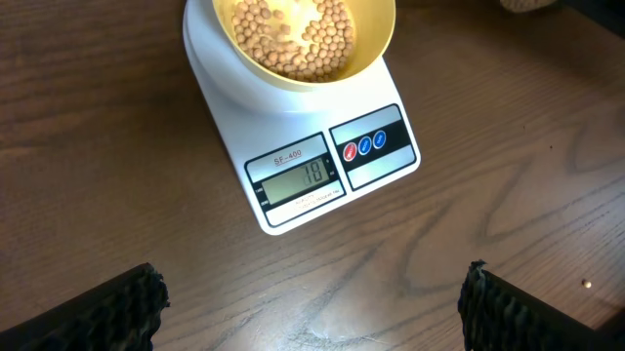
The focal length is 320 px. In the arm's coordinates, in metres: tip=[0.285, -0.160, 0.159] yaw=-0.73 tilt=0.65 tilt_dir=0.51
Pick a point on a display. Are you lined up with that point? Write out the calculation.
Display: at (296, 180)
Going straight down, the gripper lands at: (263, 247)
Error right in the picture ≈ 0.022 m
Error up in the picture ≈ 0.053 m
Picture right, in the arm's axes = (cos(yaw), sin(yaw)) = (cos(-0.73), sin(-0.73)) = (0.745, -0.667)
Picture up, in the arm's axes = (-sin(yaw), cos(yaw)) = (0.667, 0.745)
Move = error right * picture right + error up * picture up = 0.022 * (0.745, -0.667) + 0.053 * (0.667, 0.745) = (0.052, 0.025) m
Goal = tip + move = (0.285, -0.160) + (0.052, 0.025) = (0.337, -0.135) m
Distance to move = sqrt(0.052^2 + 0.025^2) = 0.058 m
Lined up (within 0.02 m)? 0.058 >= 0.02, so no
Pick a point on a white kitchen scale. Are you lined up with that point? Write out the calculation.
White kitchen scale: at (322, 144)
Going straight down, the gripper lands at: (263, 247)
Error right in the picture ≈ 0.042 m
Error up in the picture ≈ 0.082 m
Picture right, in the arm's axes = (cos(yaw), sin(yaw)) = (cos(-0.73), sin(-0.73)) = (0.745, -0.667)
Picture up, in the arm's axes = (-sin(yaw), cos(yaw)) = (0.667, 0.745)
Move = error right * picture right + error up * picture up = 0.042 * (0.745, -0.667) + 0.082 * (0.667, 0.745) = (0.086, 0.033) m
Goal = tip + move = (0.285, -0.160) + (0.086, 0.033) = (0.371, -0.127) m
Distance to move = sqrt(0.086^2 + 0.033^2) = 0.092 m
Lined up (within 0.02 m)? 0.092 >= 0.02, so no
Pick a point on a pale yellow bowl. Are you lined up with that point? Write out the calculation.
Pale yellow bowl: at (367, 33)
Going straight down, the gripper lands at: (263, 247)
Error right in the picture ≈ 0.065 m
Error up in the picture ≈ 0.159 m
Picture right, in the arm's axes = (cos(yaw), sin(yaw)) = (cos(-0.73), sin(-0.73)) = (0.745, -0.667)
Picture up, in the arm's axes = (-sin(yaw), cos(yaw)) = (0.667, 0.745)
Move = error right * picture right + error up * picture up = 0.065 * (0.745, -0.667) + 0.159 * (0.667, 0.745) = (0.154, 0.075) m
Goal = tip + move = (0.285, -0.160) + (0.154, 0.075) = (0.439, -0.085) m
Distance to move = sqrt(0.154^2 + 0.075^2) = 0.171 m
Lined up (within 0.02 m)? 0.171 >= 0.02, so no
